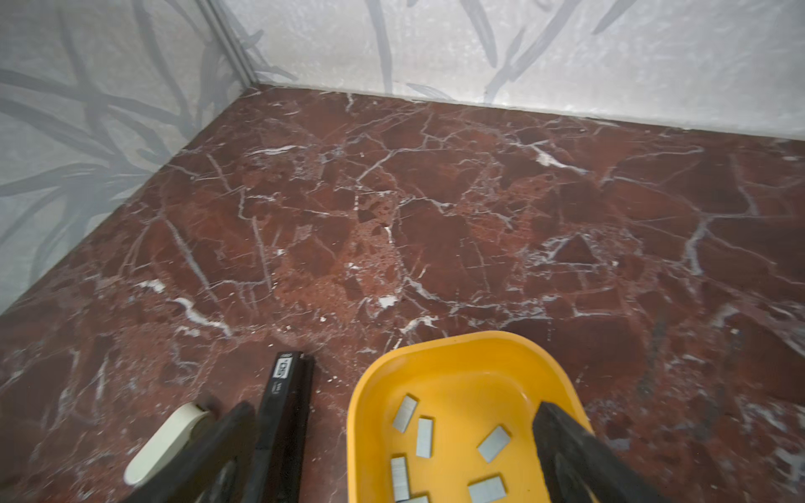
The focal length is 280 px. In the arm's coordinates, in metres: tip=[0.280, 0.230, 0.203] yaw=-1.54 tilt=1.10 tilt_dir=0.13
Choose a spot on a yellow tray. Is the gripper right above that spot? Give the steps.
Yellow tray: pixel (479, 379)
Going straight down, the gripper lands at: (429, 447)
Error right in the picture ≈ 0.050 m
Error up in the picture ≈ 0.050 m
Picture right, in the arm's axes = (cos(yaw), sin(yaw)) = (cos(-1.54), sin(-1.54)) = (0.031, -1.000)
Picture up, in the arm's axes = (-sin(yaw), cos(yaw)) = (1.000, 0.031)
Move = error right × picture right + error up × picture up = 0.050 × (0.031, -1.000) + 0.050 × (1.000, 0.031) = (0.052, -0.048) m
New position = tip + move = (0.280, 0.230) + (0.052, -0.048) = (0.332, 0.182) m
Length of the move = √(0.052² + (-0.048)²) = 0.071 m
Lined up (within 0.02 m)? 0.071 ≥ 0.02, so no
